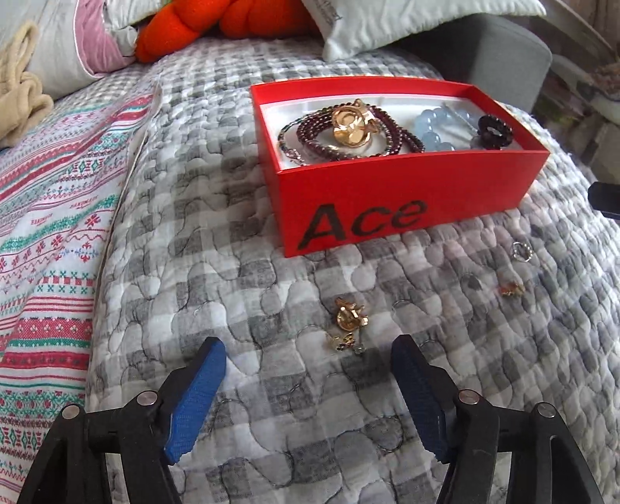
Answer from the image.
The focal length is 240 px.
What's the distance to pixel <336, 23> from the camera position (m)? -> 0.312 m
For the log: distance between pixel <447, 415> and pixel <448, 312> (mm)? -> 80 mm
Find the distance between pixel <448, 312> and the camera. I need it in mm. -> 135 mm
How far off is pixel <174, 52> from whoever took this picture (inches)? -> 18.8 in
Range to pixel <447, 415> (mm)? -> 64 mm
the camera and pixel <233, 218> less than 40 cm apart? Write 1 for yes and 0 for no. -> 1
